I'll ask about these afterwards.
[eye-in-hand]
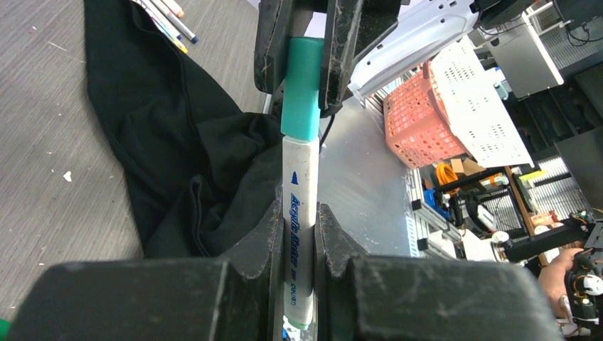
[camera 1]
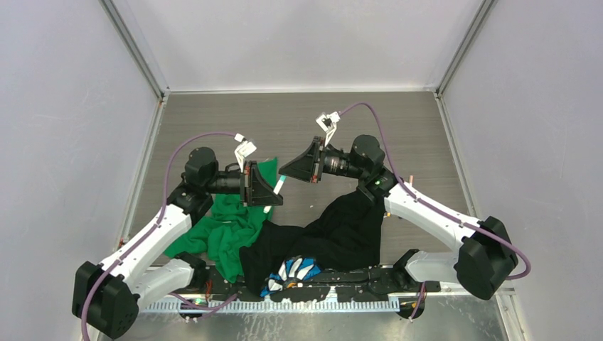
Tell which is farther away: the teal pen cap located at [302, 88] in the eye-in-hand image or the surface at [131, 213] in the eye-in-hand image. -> The surface at [131, 213] in the eye-in-hand image.
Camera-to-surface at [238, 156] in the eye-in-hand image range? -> About 380 mm.
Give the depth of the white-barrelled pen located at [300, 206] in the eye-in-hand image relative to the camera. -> About 112 mm.
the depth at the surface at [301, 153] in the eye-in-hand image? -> About 104 mm.
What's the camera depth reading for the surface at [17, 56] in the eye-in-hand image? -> About 301 mm.
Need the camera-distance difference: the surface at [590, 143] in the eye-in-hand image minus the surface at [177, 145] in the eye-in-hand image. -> About 2494 mm.
